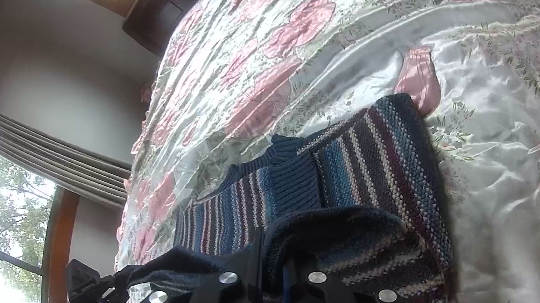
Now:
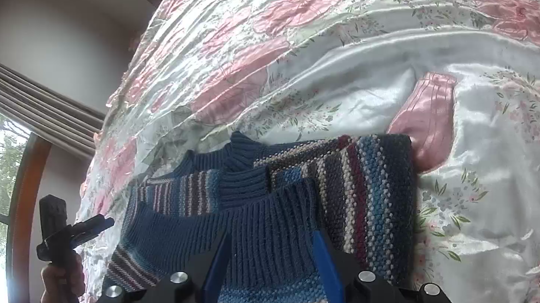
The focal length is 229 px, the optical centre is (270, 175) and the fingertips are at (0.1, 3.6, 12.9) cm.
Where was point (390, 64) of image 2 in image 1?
[382, 52]
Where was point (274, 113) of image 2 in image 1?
[303, 113]
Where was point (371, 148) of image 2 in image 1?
[384, 105]
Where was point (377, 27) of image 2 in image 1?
[365, 28]
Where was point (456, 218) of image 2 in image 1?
[460, 136]
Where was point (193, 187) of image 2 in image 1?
[245, 189]
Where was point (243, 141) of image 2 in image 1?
[284, 140]
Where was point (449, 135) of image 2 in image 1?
[436, 85]
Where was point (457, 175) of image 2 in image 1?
[449, 107]
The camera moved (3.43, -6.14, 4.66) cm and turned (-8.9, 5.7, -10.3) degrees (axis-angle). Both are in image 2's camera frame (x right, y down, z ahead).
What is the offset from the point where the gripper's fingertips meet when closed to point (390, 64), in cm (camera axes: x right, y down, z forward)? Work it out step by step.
Same point in image 1: (382, 52)
Lens distortion: too large to triangulate
Depth by eye ≈ 18.1 cm
Right of the camera ≈ 11.7 cm
Down from the camera ≈ -10.9 cm
From the fingertips = (right, down, depth) − fingertips = (11.7, -10.9, 18.1) − (0.1, 3.6, 12.9) = (11.6, -14.5, 5.2) cm
Would the fingertips close on that exact spot? no
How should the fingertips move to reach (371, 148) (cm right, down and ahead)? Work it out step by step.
Same point in image 1: (384, 105)
Lens distortion: too large to triangulate
Depth by eye ≈ 15.3 cm
Right of the camera ≈ 7.3 cm
Down from the camera ≈ -2.0 cm
From the fingertips = (right, down, depth) − fingertips = (7.3, -2.0, 15.3) − (0.1, 3.6, 12.9) = (7.2, -5.6, 2.4) cm
Would the fingertips close on that exact spot? no
